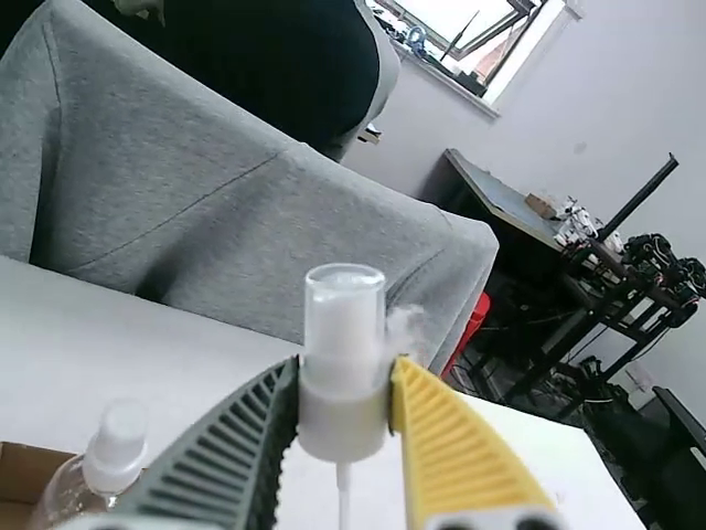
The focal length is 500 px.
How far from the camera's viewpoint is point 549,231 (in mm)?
1821

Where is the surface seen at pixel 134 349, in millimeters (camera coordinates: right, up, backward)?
(-178, -66, -406)

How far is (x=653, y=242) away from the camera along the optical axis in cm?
159.7

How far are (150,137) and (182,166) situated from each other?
30mm

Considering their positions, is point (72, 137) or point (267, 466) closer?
point (267, 466)

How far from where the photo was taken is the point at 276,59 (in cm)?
52.3

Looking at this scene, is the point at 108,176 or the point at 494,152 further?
the point at 494,152

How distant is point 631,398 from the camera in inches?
82.60

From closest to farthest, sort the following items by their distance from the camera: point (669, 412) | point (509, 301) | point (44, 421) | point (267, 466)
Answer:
point (267, 466) → point (44, 421) → point (669, 412) → point (509, 301)

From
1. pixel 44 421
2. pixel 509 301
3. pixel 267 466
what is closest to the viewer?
pixel 267 466

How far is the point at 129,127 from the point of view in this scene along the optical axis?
1.206ft

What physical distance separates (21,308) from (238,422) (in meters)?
0.372

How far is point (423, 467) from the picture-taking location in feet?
0.288

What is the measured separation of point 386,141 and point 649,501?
1657 millimetres

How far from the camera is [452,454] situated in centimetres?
9.0

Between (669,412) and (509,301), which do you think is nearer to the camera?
(669,412)

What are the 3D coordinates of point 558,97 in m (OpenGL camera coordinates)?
(0.926, 0.766, -2.255)

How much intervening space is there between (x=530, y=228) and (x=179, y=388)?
1541mm

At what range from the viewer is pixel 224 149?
1.246ft

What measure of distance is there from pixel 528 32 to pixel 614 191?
2.984ft

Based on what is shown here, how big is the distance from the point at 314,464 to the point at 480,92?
7.075 ft

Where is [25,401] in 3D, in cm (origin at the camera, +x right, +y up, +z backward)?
(-21.6, -8.8, -32.9)

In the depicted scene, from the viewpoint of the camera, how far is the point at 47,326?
1.260 ft
